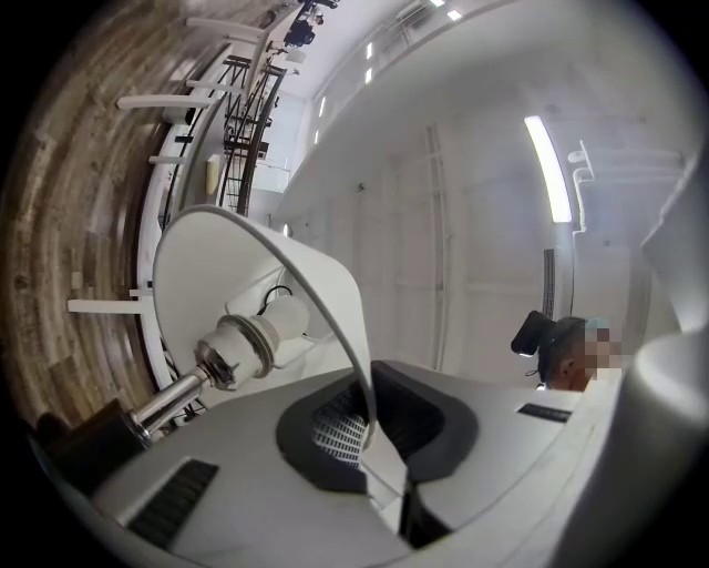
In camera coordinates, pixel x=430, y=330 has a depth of 2.380 m.
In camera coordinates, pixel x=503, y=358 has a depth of 1.547 m.
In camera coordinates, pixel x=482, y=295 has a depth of 1.791 m.
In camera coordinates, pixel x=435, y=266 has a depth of 2.266 m.
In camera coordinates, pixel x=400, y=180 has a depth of 2.707 m.
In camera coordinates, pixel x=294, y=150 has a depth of 4.428 m.
